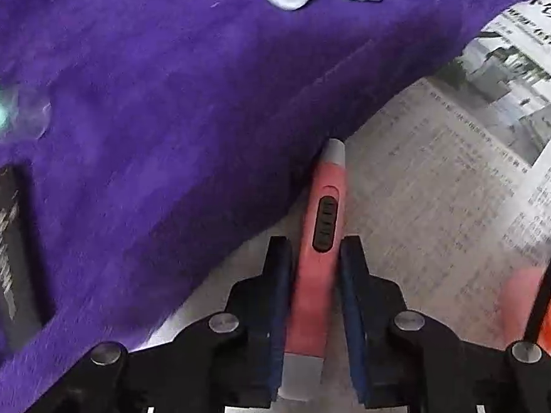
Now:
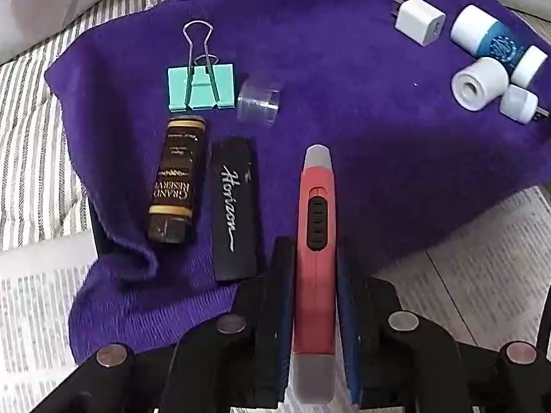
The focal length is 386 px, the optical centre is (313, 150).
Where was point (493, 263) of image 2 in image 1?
[377, 218]
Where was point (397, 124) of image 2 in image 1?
[191, 66]
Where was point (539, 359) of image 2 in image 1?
on the gripper
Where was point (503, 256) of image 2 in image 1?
[391, 201]
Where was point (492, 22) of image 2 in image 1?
out of view
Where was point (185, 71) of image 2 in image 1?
out of view
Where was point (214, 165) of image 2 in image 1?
out of view
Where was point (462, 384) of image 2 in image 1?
on the gripper
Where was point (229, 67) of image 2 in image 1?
out of view
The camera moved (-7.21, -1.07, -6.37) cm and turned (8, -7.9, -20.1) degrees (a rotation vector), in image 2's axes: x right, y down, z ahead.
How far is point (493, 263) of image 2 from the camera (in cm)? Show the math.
Match in image 1: (377, 218)
Lens distortion: too large to triangulate
Estimated depth ≈ 19.0 cm
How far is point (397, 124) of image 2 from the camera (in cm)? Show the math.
Match in image 1: (191, 66)
Lens distortion: too large to triangulate
Estimated depth ≈ 23.7 cm
